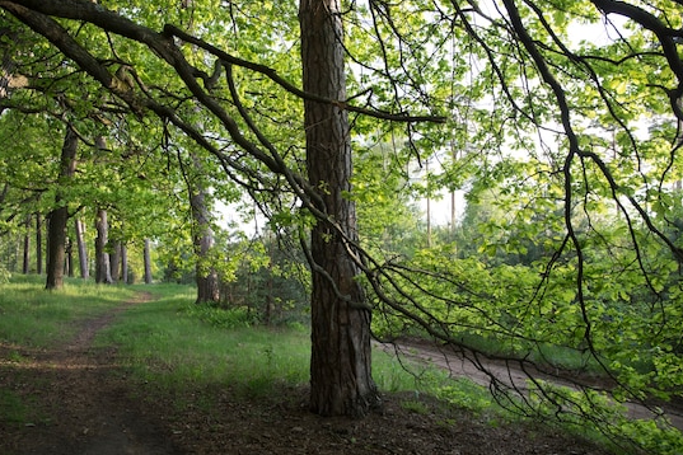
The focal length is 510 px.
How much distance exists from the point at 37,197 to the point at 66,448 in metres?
14.7

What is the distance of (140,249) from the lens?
45.6 meters

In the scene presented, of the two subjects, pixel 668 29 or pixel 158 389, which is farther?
pixel 158 389

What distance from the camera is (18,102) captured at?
804cm

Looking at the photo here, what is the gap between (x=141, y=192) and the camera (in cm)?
1088

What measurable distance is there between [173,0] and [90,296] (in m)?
13.5

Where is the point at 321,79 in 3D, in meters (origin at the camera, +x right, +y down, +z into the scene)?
(-0.27, -1.97, 6.70)

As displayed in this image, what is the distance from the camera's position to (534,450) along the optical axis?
251 inches

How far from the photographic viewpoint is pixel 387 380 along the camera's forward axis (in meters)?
9.13

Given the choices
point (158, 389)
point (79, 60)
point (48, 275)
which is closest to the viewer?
point (79, 60)

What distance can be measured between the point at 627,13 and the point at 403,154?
3824mm

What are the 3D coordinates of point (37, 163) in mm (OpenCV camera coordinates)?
(-8432, -1782, 13738)

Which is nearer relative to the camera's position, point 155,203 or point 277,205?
point 277,205

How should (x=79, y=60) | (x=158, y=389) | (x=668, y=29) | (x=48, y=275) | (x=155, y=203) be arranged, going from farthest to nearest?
(x=48, y=275)
(x=155, y=203)
(x=158, y=389)
(x=79, y=60)
(x=668, y=29)

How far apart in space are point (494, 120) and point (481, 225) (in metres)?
2.51

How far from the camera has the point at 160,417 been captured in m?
6.26

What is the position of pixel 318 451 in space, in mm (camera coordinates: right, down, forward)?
(-256, 2487, 5648)

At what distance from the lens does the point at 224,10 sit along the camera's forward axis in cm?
868

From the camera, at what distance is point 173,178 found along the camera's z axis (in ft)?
30.9

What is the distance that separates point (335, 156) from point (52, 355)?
6.82 meters

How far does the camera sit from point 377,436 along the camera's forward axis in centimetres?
610

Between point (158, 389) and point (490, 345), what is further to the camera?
point (490, 345)

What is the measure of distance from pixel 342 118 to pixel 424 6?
1.67 metres
